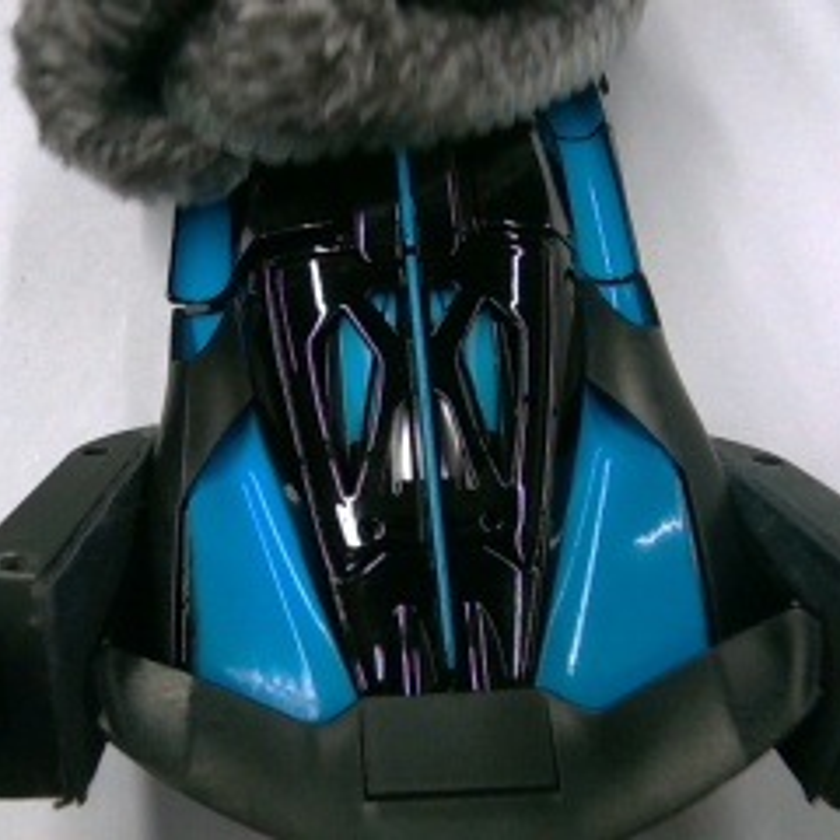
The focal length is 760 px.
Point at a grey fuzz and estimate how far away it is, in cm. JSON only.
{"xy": [302, 71], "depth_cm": 8.5}
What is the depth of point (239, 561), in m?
0.072
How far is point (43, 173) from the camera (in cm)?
14.7
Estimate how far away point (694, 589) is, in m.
0.070
